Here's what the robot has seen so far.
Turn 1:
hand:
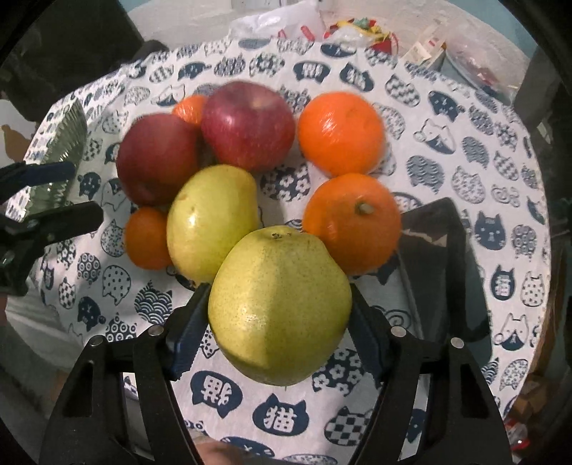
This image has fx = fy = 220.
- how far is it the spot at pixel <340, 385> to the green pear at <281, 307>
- 10.5 centimetres
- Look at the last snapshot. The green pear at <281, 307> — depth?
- 7.7 centimetres
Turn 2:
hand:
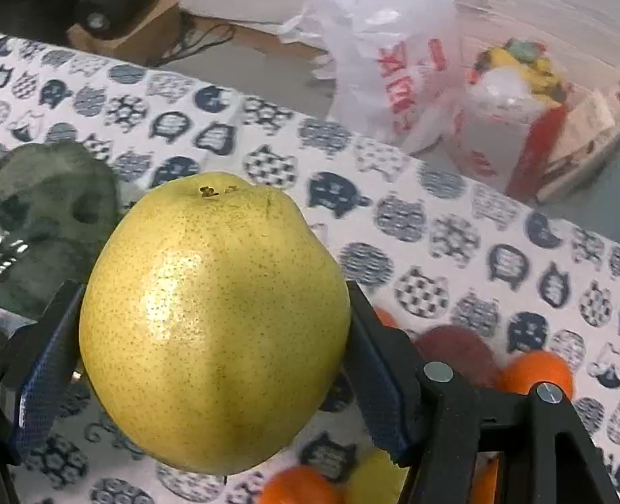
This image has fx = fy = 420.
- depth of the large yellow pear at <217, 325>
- 7.8 centimetres
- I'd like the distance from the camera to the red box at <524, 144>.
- 55.9 centimetres
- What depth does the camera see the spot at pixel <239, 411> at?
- 7.9 centimetres
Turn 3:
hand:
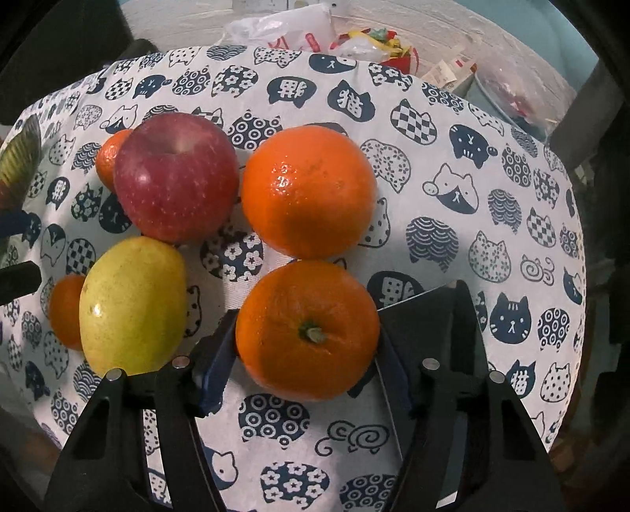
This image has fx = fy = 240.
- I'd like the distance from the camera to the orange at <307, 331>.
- 8.0 centimetres
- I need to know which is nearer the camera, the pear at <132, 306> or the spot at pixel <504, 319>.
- the pear at <132, 306>
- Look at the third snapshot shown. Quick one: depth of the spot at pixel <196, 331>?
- 12.9 centimetres
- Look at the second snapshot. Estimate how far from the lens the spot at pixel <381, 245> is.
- 30.6 centimetres
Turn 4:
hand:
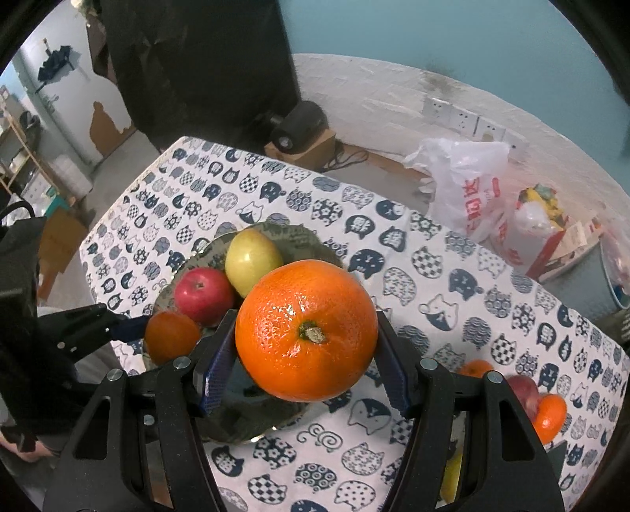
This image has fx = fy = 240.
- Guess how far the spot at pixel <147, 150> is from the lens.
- 147.8 centimetres
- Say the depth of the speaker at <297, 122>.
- 76.1 centimetres
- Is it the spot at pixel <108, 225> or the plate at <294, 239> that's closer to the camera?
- the plate at <294, 239>
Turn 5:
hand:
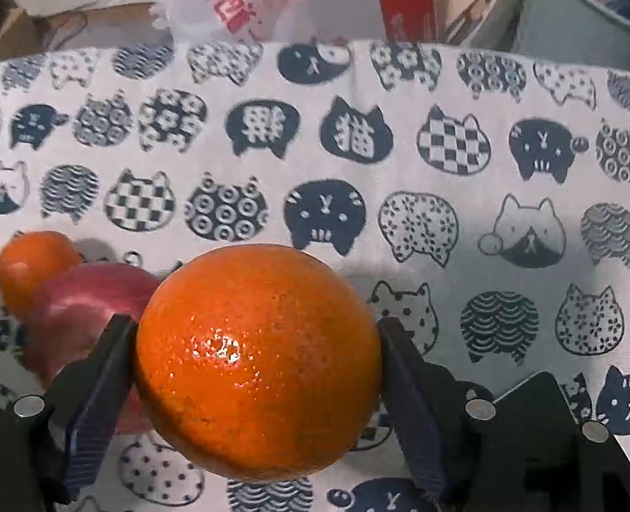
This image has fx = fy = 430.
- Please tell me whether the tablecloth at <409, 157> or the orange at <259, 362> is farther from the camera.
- the tablecloth
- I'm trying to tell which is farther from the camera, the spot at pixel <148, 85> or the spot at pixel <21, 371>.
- the spot at pixel <148, 85>
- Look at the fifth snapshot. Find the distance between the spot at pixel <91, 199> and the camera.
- 20.9 centimetres
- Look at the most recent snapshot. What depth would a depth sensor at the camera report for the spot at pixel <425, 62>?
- 20.3 centimetres
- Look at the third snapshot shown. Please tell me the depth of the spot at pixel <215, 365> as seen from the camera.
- 7.5 centimetres
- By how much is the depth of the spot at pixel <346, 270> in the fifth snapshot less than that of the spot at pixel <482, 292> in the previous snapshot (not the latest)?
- 3.0 centimetres
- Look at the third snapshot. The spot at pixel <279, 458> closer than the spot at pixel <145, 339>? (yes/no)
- no
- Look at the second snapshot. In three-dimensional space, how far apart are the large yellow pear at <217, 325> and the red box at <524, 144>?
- 61.6 centimetres
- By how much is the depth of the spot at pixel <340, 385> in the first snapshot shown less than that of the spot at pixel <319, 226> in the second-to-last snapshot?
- 19.1 centimetres
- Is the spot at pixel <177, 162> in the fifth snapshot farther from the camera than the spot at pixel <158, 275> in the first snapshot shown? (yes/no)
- yes
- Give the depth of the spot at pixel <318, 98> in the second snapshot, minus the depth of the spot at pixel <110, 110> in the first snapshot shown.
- 64.1 centimetres
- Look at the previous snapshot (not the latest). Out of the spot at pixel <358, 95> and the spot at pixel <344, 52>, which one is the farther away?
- the spot at pixel <358, 95>
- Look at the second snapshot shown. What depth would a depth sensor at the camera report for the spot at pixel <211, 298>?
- 7.9 centimetres
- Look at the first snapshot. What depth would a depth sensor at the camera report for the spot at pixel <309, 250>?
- 8.9 centimetres
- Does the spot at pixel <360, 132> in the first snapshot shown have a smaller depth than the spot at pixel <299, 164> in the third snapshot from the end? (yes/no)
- no
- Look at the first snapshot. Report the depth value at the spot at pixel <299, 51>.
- 18.5 centimetres
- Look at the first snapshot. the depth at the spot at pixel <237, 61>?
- 19.9 centimetres
